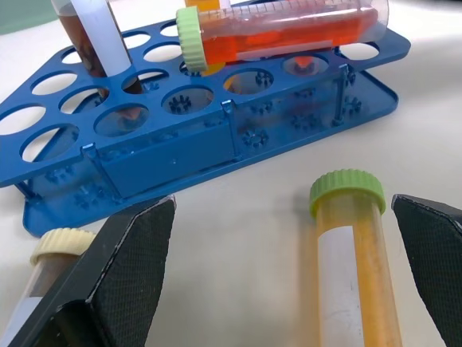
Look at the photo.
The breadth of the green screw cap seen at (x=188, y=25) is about 1.2 cm.
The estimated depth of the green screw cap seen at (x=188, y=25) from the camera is 17.0 cm.
